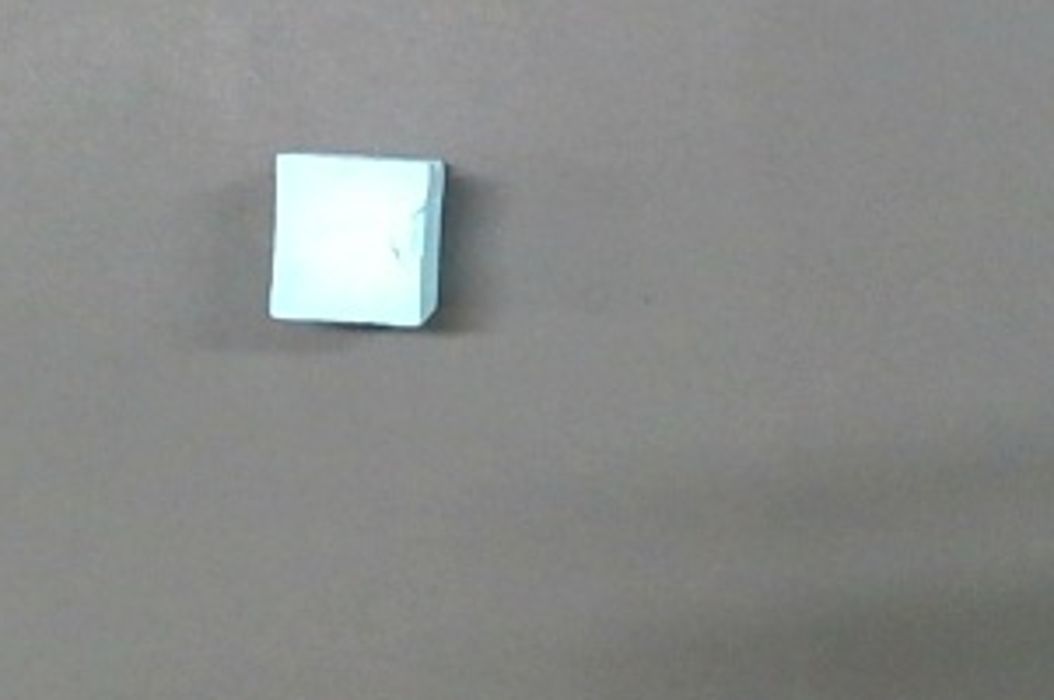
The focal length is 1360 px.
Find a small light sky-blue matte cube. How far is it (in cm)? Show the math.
Location: (355, 218)
Endpoints: (351, 324), (361, 156)
Size in pixels = √((361 - 351)² + (324 - 156)²) = 168 px
True size ≈ 6.3 cm
Depth = focal length · true size / size in pixels = 1360 · 6.3 / 168 = 51.0 cm
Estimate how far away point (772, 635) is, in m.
0.596
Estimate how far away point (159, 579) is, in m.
0.590
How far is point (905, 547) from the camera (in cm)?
59.0
